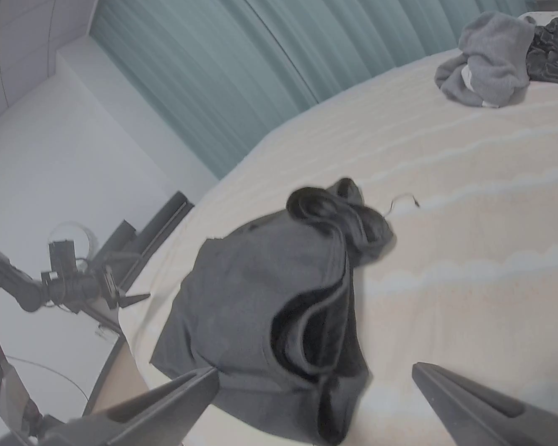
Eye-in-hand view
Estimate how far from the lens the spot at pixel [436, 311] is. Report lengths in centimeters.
From where the picture was taken, the spot at pixel [436, 311] is about 9.7 centimeters away.
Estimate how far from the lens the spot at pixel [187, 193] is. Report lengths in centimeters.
From where the picture was taken, the spot at pixel [187, 193] is about 241.7 centimeters away.
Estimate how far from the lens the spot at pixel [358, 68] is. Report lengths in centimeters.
From where the picture was taken, the spot at pixel [358, 68] is about 118.5 centimeters away.
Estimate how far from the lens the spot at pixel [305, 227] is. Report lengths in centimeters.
From where the picture was taken, the spot at pixel [305, 227] is about 20.6 centimeters away.
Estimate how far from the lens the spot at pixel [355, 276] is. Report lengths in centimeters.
From where the picture was taken, the spot at pixel [355, 276] is about 15.7 centimeters away.
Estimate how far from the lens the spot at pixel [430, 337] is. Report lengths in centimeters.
From where the picture was taken, the spot at pixel [430, 337] is about 8.8 centimeters away.
